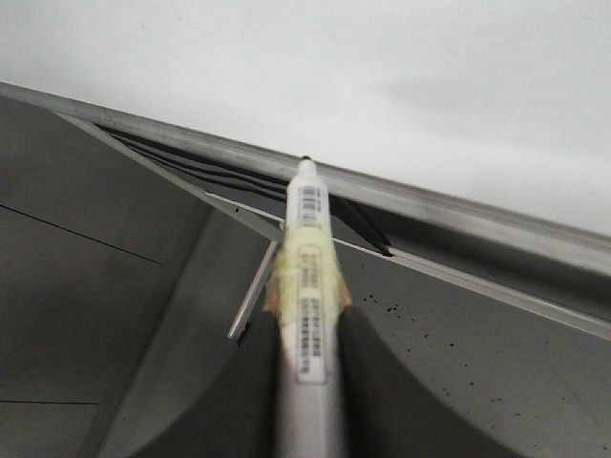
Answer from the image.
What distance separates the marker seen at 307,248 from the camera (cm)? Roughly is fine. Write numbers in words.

Twelve centimetres

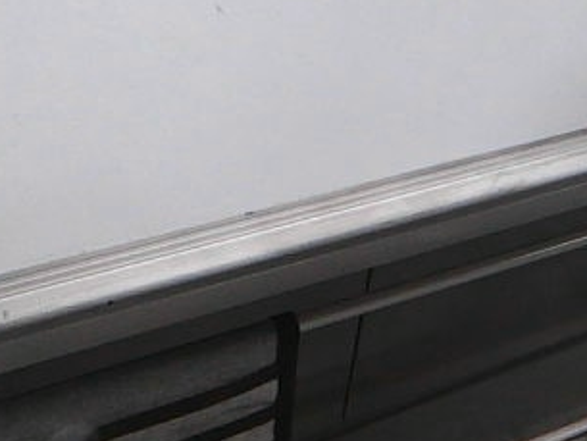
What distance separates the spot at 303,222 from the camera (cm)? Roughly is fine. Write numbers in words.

Thirty-six centimetres

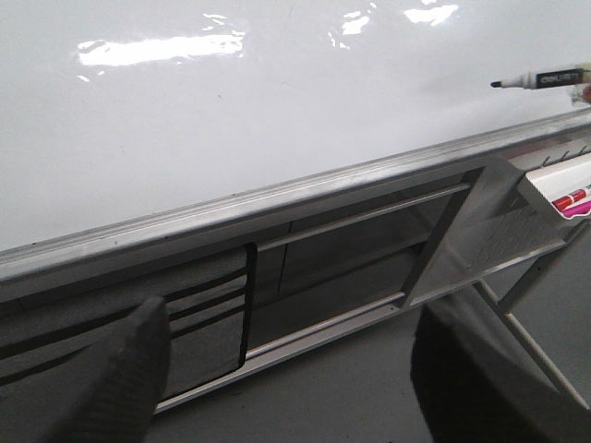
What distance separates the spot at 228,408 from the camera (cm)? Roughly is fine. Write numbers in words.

One hundred two centimetres

